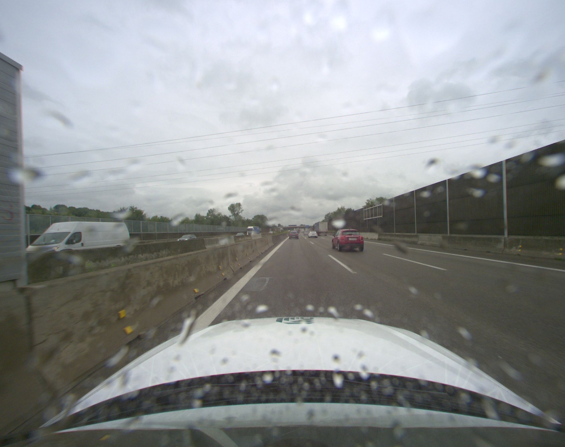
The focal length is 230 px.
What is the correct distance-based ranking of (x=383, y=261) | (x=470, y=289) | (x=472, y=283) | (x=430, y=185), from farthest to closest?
(x=430, y=185)
(x=383, y=261)
(x=472, y=283)
(x=470, y=289)

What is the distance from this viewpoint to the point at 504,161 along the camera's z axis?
51.5ft

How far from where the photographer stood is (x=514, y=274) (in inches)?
280

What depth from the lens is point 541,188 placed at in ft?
43.2

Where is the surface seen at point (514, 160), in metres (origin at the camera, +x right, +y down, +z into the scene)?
(15.47, -4.16, 14.94)

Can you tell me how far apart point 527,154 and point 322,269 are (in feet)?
53.0

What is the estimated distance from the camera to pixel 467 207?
19.1 meters

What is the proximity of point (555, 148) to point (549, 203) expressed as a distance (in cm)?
300

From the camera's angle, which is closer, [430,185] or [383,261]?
[383,261]

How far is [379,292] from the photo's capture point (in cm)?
540

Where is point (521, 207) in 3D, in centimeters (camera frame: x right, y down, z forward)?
(1548, -101, 1437)

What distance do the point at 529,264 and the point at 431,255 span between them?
392 cm

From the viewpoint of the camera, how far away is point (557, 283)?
19.1ft

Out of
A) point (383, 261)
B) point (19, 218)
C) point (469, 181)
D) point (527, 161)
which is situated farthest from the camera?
point (469, 181)

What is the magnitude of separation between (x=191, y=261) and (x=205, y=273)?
85cm

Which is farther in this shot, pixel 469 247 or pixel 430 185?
pixel 430 185

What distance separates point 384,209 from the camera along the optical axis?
3736 cm

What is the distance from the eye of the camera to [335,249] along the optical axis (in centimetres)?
1790

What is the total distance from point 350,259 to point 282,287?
6.11 m

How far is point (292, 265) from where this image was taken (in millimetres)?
9599

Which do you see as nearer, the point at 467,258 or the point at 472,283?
the point at 472,283

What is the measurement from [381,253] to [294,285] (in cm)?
959

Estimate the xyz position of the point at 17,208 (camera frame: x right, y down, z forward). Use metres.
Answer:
(-4.90, -0.27, 4.49)
